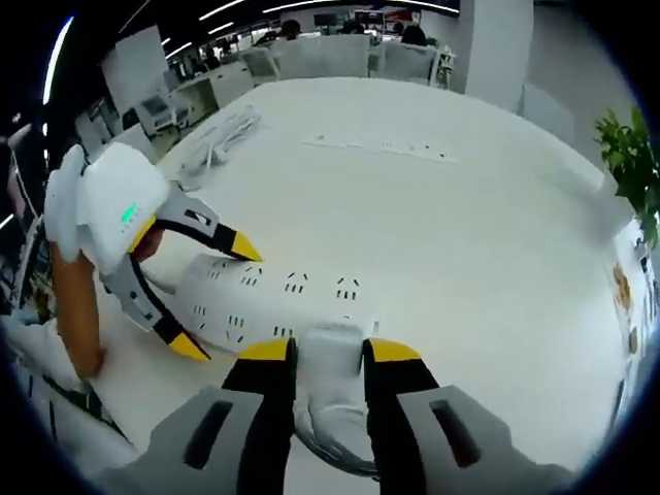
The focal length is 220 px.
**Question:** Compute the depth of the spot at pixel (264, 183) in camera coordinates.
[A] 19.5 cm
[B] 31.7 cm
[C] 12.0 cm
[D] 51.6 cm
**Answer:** [B]

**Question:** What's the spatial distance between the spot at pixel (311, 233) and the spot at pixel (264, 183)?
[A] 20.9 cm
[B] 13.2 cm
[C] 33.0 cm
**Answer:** [B]

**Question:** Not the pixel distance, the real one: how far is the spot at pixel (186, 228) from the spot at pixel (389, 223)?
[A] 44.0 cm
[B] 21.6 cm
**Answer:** [B]

